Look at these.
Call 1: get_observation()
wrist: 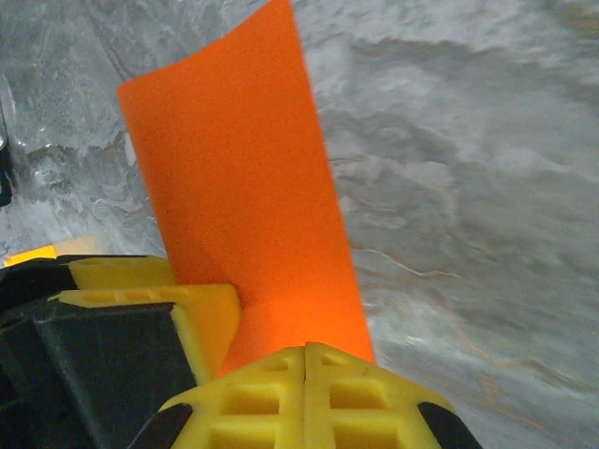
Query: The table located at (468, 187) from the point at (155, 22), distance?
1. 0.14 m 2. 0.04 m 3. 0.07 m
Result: 1
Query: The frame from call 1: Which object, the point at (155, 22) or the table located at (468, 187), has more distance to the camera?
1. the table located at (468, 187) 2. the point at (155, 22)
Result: 2
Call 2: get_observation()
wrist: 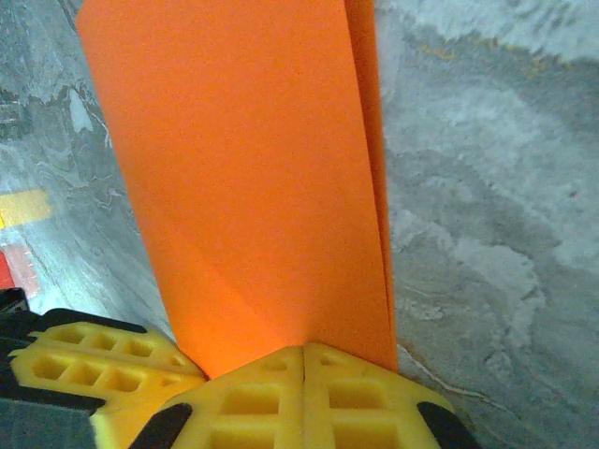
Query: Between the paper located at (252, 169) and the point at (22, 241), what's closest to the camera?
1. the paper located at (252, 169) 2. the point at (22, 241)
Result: 1
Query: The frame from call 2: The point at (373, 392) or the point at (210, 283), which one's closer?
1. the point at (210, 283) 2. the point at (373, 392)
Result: 2
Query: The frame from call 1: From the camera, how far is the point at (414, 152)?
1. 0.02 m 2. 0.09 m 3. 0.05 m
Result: 2
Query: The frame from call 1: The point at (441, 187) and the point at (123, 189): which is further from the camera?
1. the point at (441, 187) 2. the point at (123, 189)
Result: 2
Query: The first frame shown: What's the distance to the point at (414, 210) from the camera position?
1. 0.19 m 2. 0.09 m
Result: 2
